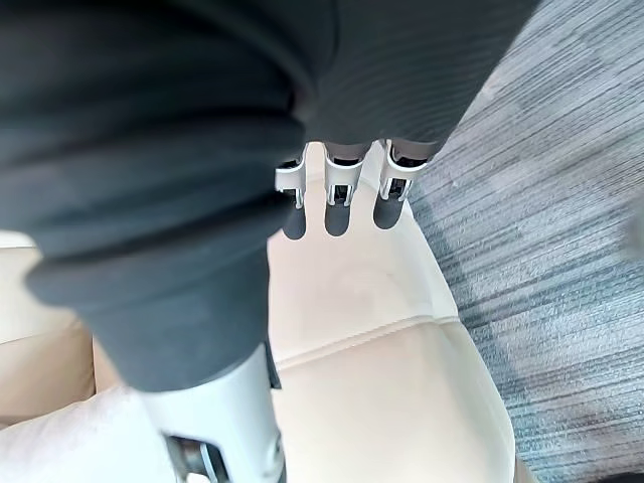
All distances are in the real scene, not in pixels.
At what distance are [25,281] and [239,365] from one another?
1.70 inches

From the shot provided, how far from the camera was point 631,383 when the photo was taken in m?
0.43

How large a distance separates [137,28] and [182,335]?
0.165ft

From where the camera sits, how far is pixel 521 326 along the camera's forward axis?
0.52m

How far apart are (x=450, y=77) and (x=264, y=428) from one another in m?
0.10

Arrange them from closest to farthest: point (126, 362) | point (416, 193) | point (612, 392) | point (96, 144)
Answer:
point (96, 144) < point (126, 362) < point (612, 392) < point (416, 193)

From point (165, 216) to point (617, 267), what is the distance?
2.039 feet

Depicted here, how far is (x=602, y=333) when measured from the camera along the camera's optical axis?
0.46 meters

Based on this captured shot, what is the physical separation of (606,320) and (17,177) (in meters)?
0.65

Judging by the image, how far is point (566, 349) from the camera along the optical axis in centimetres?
48.4

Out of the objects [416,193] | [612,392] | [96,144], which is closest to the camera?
[96,144]

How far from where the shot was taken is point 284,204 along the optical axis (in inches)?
2.60

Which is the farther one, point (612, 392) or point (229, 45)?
point (612, 392)

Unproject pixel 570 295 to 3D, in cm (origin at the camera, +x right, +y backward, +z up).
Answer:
(40.9, -48.6, -6.6)

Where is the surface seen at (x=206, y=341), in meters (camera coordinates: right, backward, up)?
(-0.022, -0.063, -0.018)

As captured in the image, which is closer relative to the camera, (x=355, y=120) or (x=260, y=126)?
(x=260, y=126)

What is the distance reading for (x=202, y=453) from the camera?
0.07 metres

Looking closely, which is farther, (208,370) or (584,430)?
(584,430)

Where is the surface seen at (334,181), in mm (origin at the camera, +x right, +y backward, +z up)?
(10, -152, 36)

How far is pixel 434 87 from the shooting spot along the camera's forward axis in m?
0.07

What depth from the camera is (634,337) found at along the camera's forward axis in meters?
0.44

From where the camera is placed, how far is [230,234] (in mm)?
57
